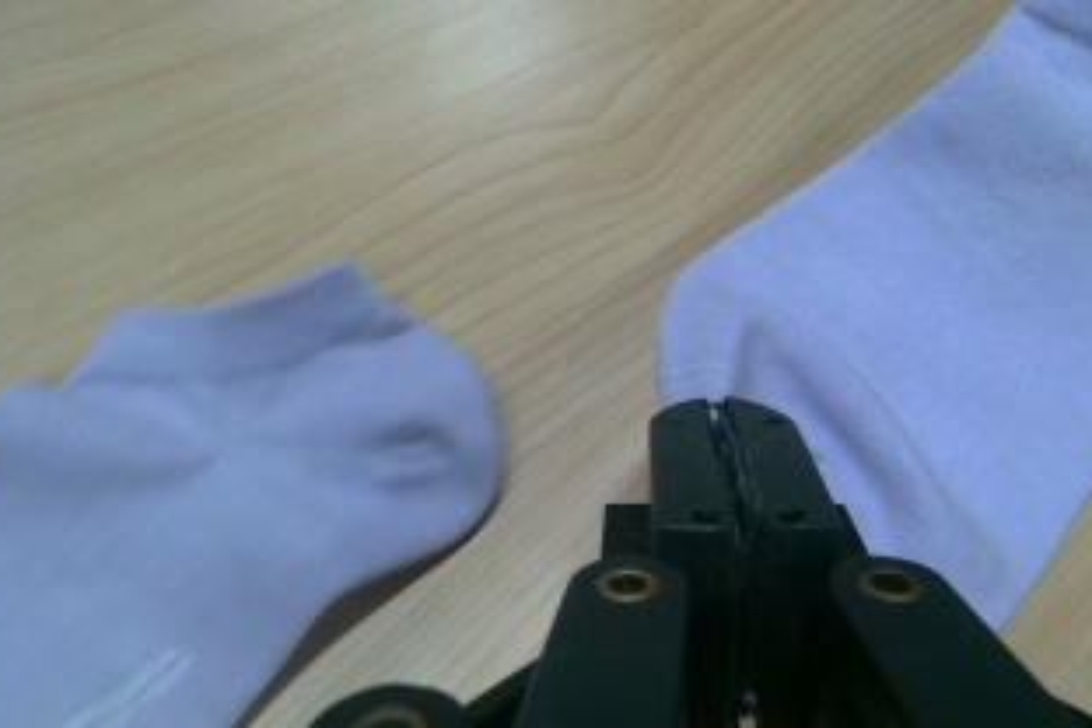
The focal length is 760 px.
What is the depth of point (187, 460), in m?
0.155
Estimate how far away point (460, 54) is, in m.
0.227
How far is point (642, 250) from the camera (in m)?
0.197
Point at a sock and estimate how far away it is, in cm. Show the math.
Pixel: (257, 456)
Opposite edges: (0, 395), (261, 687)
Apparent size = sqrt((261 - 0)^2 + (687 - 395)^2) = 392 px
Physical size: about 7.9 cm
Distance = focal length * physical size / apparent size = 760 * 7.9 / 392 = 15.3 cm
